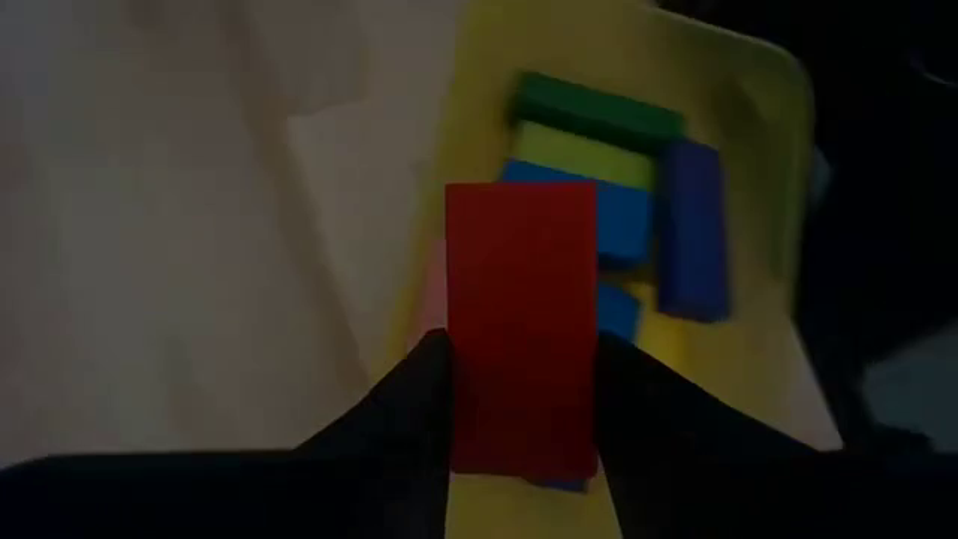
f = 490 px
<question>is the red bar at (523, 321) over 0.01 m wide</question>
<answer>Yep.</answer>
<question>How long is the red bar at (523, 321) at its longest point? I need it in m.</question>
<answer>0.057 m.</answer>
<question>How far from the camera would you say the red bar at (523, 321) is? I need it in m.</question>
<answer>0.093 m.</answer>
